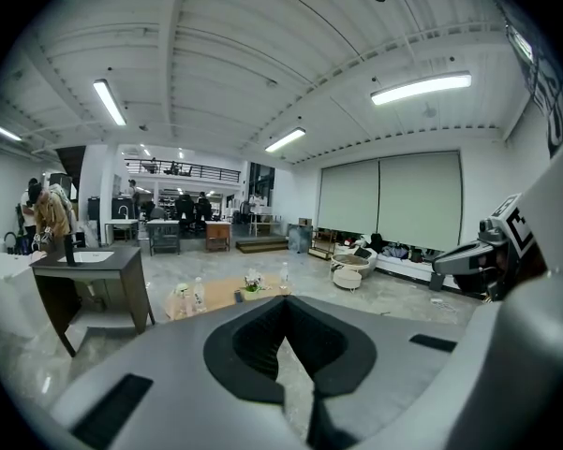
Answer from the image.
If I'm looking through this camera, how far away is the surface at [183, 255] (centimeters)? 285.3
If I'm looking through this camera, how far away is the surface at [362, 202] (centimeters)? 318.6
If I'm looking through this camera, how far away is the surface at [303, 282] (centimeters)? 219.4
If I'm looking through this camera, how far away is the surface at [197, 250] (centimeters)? 338.1
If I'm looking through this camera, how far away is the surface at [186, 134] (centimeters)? 268.0
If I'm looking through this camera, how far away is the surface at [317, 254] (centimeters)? 360.5
